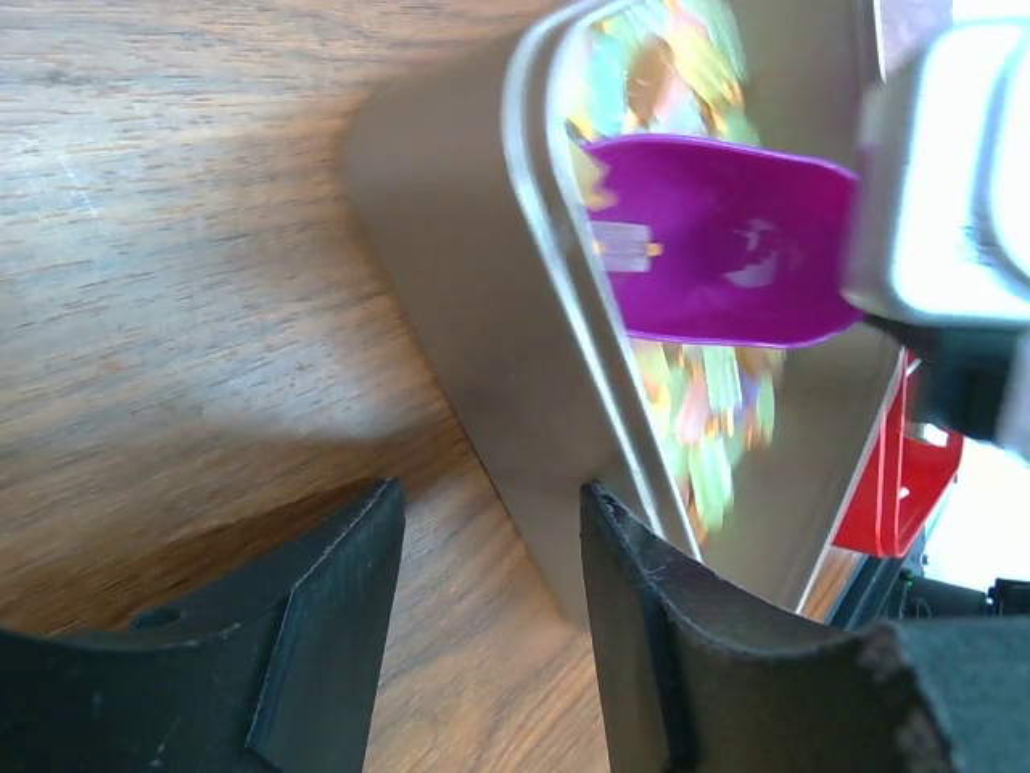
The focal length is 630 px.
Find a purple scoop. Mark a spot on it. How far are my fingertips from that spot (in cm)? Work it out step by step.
Where the fingertips would meet: pixel (490, 495), depth ~ 14.8 cm
Purple scoop: pixel (749, 221), depth ~ 19.4 cm
Ahead = object depth - fingertip depth = 19.4 - 14.8 = 4.6 cm
Right of the fingertips ~ 7.8 cm
Down from the fingertips ~ -7.7 cm
Distance = sqrt(ahead**2 + right**2 + down**2) = sqrt(4.6**2 + 7.8**2 + (-7.7)**2) = 11.9 cm
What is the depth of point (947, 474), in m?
0.399
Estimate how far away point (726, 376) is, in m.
0.245
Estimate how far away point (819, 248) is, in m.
0.190
